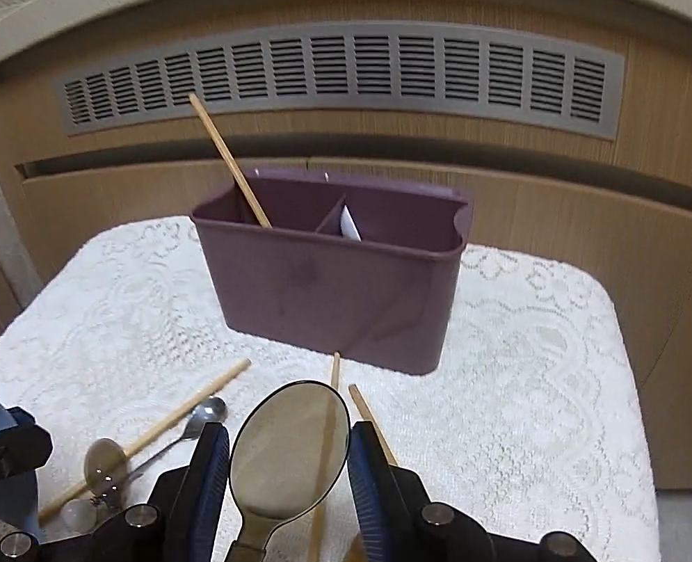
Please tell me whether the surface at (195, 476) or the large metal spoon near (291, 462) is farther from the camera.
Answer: The large metal spoon near (291, 462).
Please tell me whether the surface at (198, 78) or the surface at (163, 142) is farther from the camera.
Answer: The surface at (163, 142).
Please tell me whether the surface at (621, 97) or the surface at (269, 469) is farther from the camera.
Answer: The surface at (621, 97).
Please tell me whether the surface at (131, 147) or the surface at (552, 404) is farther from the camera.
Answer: The surface at (131, 147).
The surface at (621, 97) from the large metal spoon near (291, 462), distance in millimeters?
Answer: Around 380 mm.
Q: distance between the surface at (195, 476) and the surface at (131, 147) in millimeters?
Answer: Around 458 mm.
